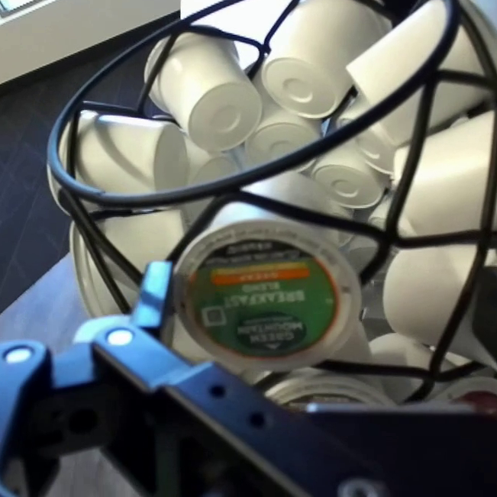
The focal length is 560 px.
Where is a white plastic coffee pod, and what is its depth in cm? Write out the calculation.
Location: (332, 26)
Edge pixels: (282, 106), (353, 0)
Span in the image = √((353 − 282)² + (106 − 0)²) = 128 px
True span ≈ 5.5 cm
Distance from the camera = focal length × true span ÷ span in the image = 560 × 5.5 ÷ 128 = 24.1 cm
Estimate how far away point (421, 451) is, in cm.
8.7
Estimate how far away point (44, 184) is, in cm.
288.6
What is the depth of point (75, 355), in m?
0.116
